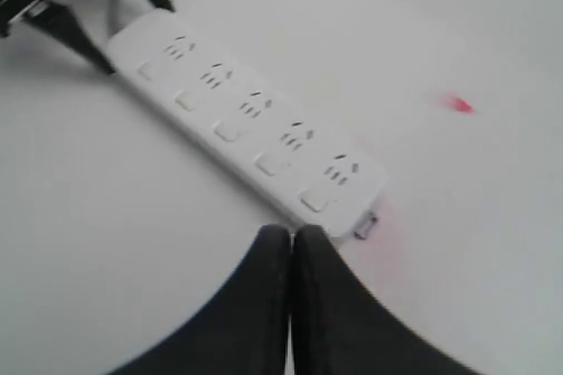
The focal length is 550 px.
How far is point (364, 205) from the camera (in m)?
0.381
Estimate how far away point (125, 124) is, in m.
0.453
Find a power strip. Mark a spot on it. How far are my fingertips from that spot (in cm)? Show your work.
Where the fingertips would meet: at (291, 293), depth: about 12.0 cm
Power strip: at (299, 161), depth: about 39.9 cm
Ahead = object depth - fingertip depth = 39.9 - 12.0 = 27.9 cm
Right of the fingertips: about 0.9 cm
Down from the fingertips: about -1.7 cm
Straight-line distance = sqrt(ahead^2 + right^2 + down^2) = sqrt(27.9^2 + 0.9^2 + (-1.7)^2) = 28.0 cm
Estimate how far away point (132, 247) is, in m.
0.406
